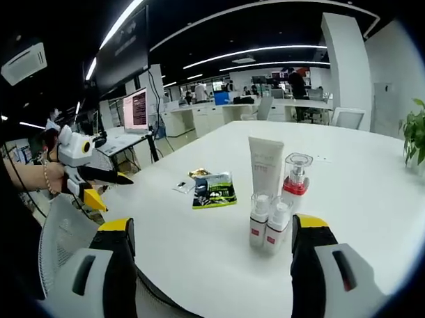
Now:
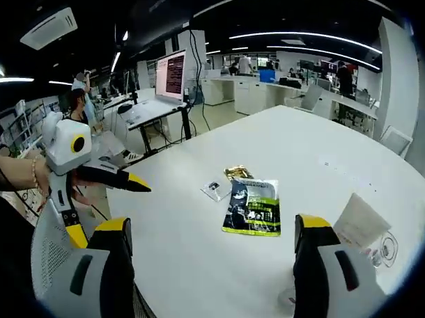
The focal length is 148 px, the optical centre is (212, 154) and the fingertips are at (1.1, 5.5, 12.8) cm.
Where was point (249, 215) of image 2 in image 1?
[210, 195]
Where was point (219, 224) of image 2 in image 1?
[190, 205]
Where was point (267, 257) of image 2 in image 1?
[230, 218]
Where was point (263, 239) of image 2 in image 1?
[224, 207]
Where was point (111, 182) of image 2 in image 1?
[105, 178]
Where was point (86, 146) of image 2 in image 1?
[90, 149]
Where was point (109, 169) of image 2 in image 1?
[104, 168]
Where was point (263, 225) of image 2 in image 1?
[222, 199]
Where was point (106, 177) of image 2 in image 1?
[101, 175]
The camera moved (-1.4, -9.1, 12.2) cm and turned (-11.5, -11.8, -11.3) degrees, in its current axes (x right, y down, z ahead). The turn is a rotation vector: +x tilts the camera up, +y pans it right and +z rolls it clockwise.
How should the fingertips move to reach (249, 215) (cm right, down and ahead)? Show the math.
In image 1: (210, 195)
Lens distortion: too large to triangulate
Estimated depth ≈ 28.4 cm
Right of the camera ≈ 7.7 cm
Down from the camera ≈ 13.0 cm
From the fingertips = (right, down, depth) - fingertips = (7.7, 13.0, 28.4) - (1.1, 5.5, 12.8) = (6.6, 7.5, 15.6) cm
Between the fingers? no
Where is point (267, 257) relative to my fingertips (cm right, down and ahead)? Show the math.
In image 1: (230, 218)
Lens distortion: too large to triangulate
Estimated depth ≈ 20.4 cm
Right of the camera ≈ 9.8 cm
Down from the camera ≈ 18.5 cm
From the fingertips = (right, down, depth) - fingertips = (9.8, 18.5, 20.4) - (1.1, 5.5, 12.8) = (8.7, 13.0, 7.6) cm
Between the fingers? no
